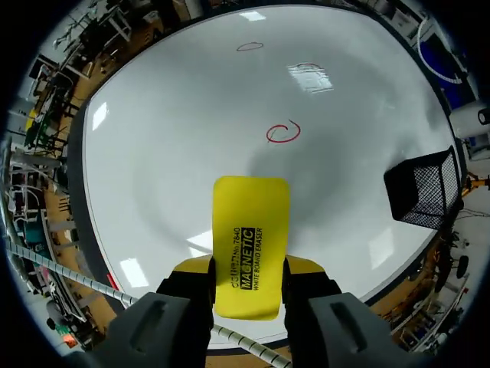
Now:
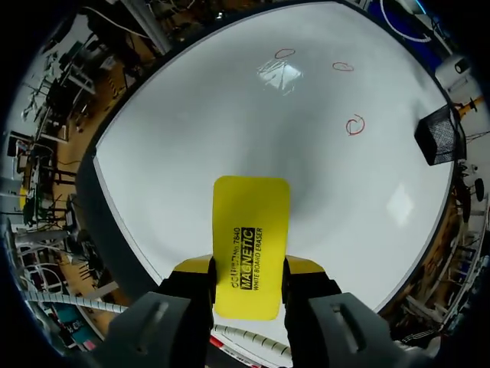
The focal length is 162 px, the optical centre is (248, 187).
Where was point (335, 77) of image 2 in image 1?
[290, 77]
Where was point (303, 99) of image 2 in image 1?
[233, 94]
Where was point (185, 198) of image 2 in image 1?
[118, 159]
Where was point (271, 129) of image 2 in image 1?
[187, 119]
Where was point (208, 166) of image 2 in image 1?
[137, 139]
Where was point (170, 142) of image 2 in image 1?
[126, 112]
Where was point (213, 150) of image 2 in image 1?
[144, 127]
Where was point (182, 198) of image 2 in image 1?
[117, 158]
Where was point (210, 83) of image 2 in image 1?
[170, 68]
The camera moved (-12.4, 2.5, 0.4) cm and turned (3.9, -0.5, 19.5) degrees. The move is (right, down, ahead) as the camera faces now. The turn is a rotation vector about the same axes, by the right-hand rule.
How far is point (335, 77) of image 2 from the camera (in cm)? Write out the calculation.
Same point in image 1: (290, 77)
Lens distortion: too large to triangulate
Depth by eye ≈ 17.7 cm
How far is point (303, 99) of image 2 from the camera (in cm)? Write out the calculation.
Same point in image 1: (233, 94)
Lens distortion: too large to triangulate
Depth by eye ≈ 18.0 cm
